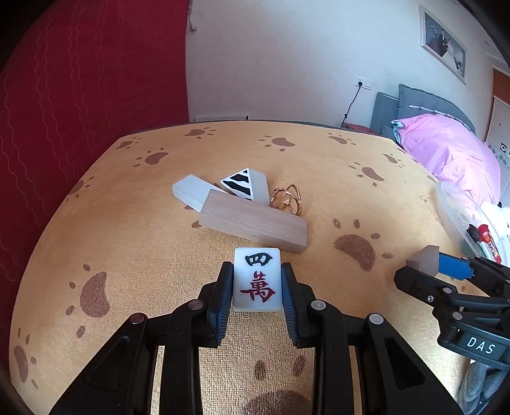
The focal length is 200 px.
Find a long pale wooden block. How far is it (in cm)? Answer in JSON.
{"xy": [257, 222], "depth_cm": 15.7}
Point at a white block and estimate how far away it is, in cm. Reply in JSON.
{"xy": [257, 267], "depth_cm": 11.5}
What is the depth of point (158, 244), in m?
0.162
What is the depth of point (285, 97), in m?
1.276
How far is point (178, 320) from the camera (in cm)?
6.6
